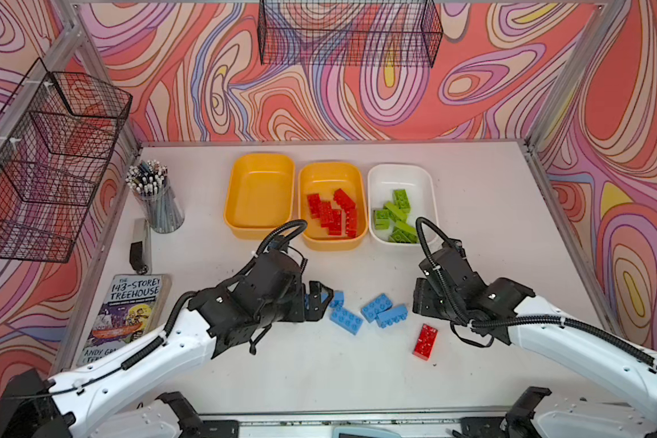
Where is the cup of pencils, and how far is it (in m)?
(148, 181), 0.915 m
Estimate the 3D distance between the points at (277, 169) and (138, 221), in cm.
36.9
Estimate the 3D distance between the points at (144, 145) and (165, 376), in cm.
91.0
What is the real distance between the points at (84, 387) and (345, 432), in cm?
46.5
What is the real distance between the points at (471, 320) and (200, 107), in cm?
91.4
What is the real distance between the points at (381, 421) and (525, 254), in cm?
51.6
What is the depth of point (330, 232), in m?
1.026
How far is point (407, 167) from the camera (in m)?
1.111
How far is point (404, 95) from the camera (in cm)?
117.7
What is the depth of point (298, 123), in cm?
124.5
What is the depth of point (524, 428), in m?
0.654
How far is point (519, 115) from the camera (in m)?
1.234
